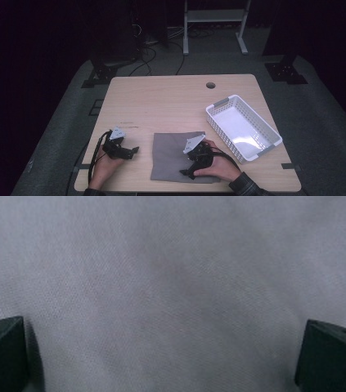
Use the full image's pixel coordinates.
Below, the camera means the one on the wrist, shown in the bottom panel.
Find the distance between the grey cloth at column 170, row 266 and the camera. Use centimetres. around 12.3 centimetres
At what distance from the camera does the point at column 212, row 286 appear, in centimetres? around 12.1 centimetres
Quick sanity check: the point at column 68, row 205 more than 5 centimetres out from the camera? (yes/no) yes
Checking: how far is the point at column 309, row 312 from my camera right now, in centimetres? around 10.8 centimetres
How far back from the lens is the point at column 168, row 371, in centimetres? around 9.7 centimetres
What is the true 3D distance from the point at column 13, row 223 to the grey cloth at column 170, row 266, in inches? around 2.9 inches
